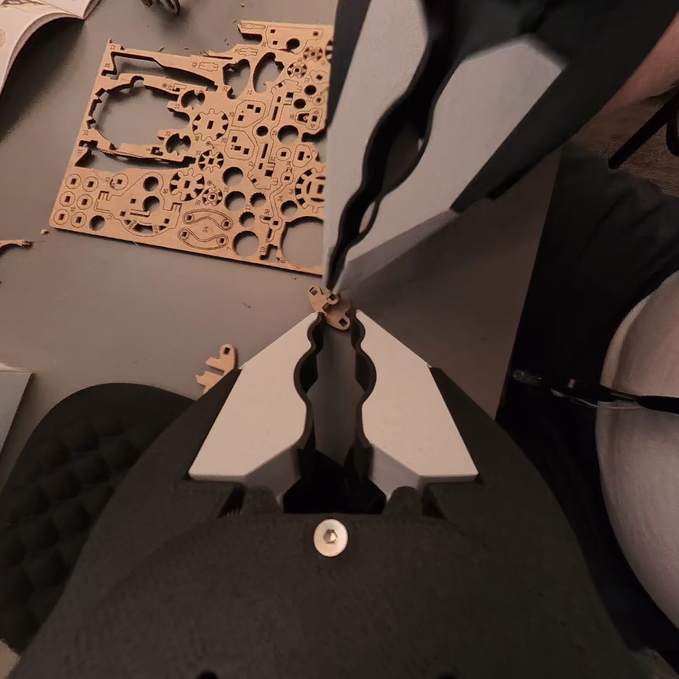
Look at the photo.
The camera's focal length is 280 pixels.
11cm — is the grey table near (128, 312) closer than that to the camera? nope
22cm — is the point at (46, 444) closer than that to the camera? yep
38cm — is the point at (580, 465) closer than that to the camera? yep
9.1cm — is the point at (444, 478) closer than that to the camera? yep
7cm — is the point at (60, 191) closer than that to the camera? nope
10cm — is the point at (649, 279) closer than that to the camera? nope
